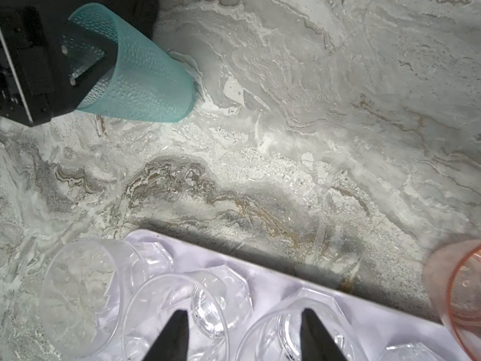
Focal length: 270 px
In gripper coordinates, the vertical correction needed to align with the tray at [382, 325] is 5 in down.
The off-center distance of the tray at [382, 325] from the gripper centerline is 4 in to the right.
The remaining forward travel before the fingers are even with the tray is 3 in.
